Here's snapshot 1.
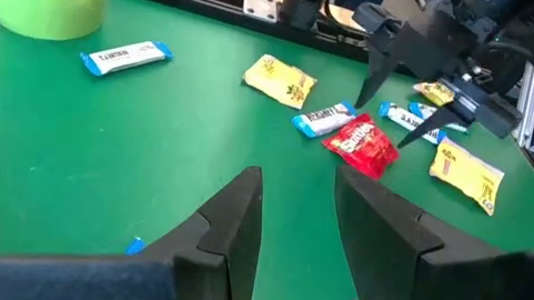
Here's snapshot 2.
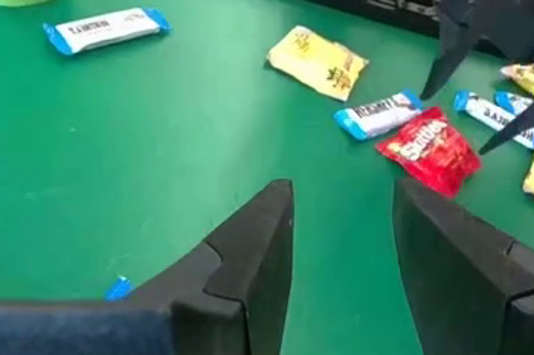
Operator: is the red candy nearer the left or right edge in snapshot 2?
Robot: Right.
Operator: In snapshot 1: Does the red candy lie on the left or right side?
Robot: Right.
